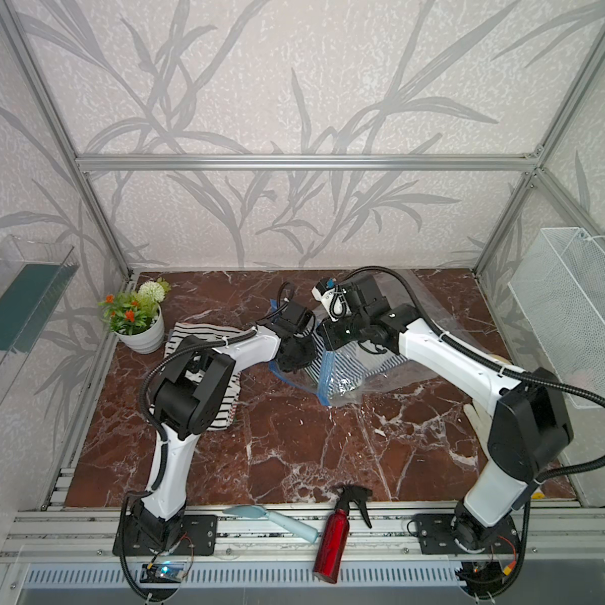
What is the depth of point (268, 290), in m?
1.187
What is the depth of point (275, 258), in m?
1.244
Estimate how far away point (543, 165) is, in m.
0.953
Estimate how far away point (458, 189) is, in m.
1.056
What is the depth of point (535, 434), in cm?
46.2
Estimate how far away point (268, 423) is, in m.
0.907
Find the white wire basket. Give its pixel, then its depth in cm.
(597, 332), 65.6 cm
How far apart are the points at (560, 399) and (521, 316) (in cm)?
45.4
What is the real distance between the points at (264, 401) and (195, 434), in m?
0.408
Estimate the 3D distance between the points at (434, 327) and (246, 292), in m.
0.705
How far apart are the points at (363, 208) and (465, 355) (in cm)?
67.0
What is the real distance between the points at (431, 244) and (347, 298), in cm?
64.5
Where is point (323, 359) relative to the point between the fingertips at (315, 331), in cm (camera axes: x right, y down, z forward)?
1.6, 6.1, -2.8
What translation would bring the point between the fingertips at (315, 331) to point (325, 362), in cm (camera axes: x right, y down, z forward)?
1.9, 6.7, -3.2
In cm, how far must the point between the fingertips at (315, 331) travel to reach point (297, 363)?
9.2
